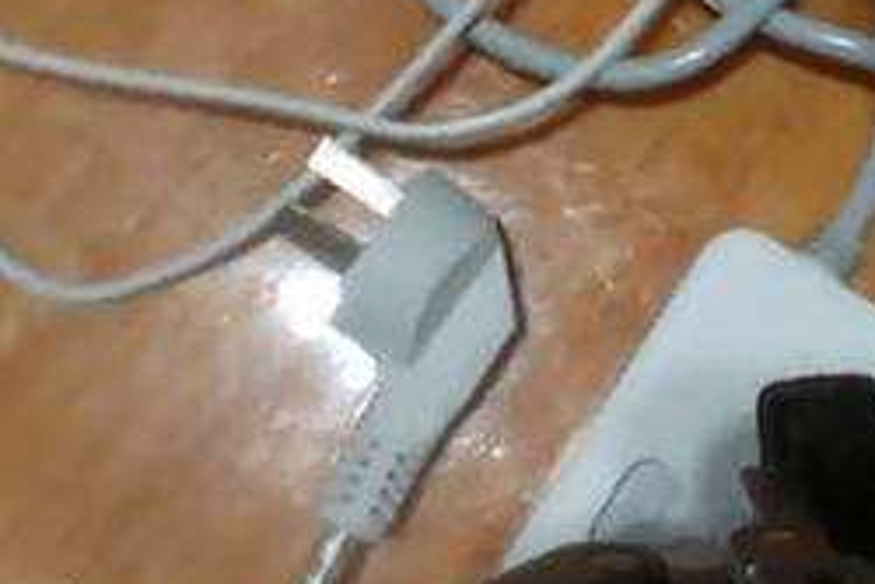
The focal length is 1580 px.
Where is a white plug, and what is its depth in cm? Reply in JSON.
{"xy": [432, 316], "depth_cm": 29.5}
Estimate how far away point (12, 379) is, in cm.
31.9
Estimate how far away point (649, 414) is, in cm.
29.3
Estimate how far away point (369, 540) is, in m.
0.295
